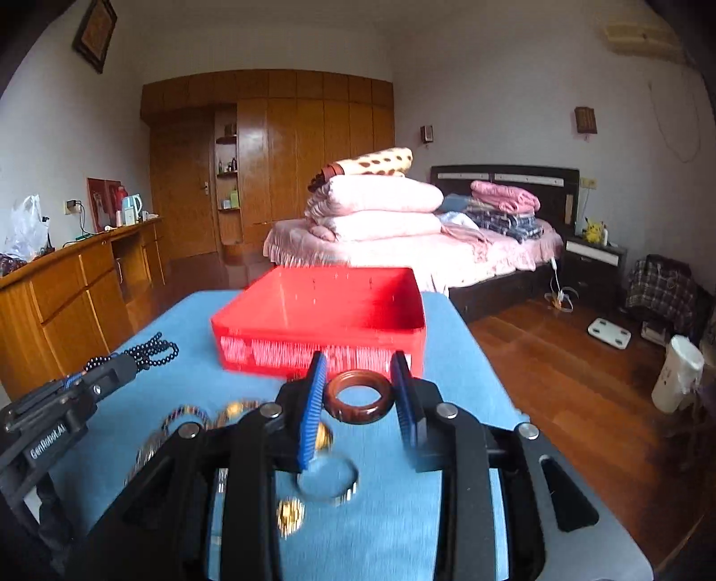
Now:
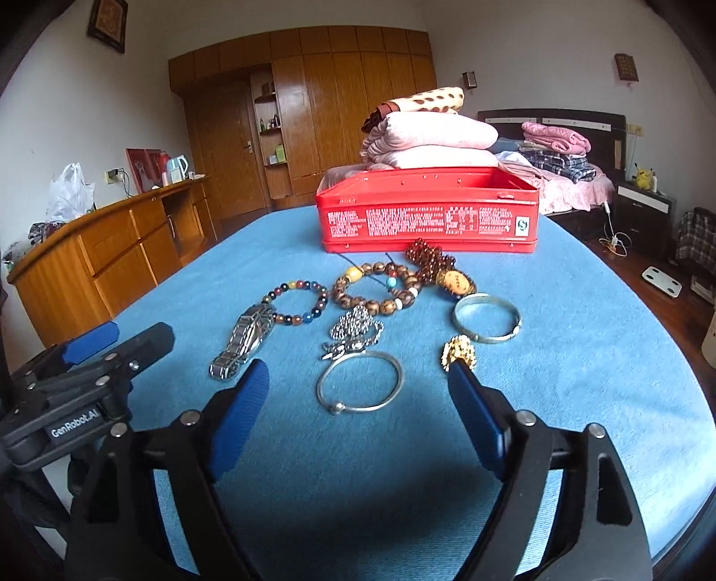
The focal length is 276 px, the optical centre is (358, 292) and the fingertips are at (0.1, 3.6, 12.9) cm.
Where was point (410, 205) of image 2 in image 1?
[289, 341]
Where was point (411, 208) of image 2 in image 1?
[291, 344]
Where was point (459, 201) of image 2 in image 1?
[337, 341]
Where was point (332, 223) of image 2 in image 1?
[225, 346]
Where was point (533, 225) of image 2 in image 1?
[415, 358]
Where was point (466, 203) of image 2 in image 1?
[343, 343]
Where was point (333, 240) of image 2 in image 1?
[227, 359]
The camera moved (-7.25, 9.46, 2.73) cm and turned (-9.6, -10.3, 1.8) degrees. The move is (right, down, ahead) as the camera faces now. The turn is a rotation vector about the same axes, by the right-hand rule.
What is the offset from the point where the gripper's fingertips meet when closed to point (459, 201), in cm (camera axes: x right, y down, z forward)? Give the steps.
In image 1: (337, 341)
Lens distortion: too large to triangulate
Estimated depth ≈ 25.0 cm
Right of the camera ≈ 10.0 cm
Down from the camera ≈ -9.1 cm
From the fingertips = (right, down, depth) - fingertips = (10.0, -9.1, 25.0) - (0.1, 3.6, 12.9) = (9.9, -12.7, 12.1) cm
Between the fingers? no
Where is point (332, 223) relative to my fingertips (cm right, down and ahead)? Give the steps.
In image 1: (225, 346)
Lens distortion: too large to triangulate
Estimated depth ≈ 30.1 cm
Right of the camera ≈ -2.9 cm
Down from the camera ≈ -7.8 cm
From the fingertips = (right, down, depth) - fingertips = (-2.9, -7.8, 30.1) - (0.1, 3.6, 12.9) = (-3.0, -11.4, 17.2) cm
Between the fingers? no
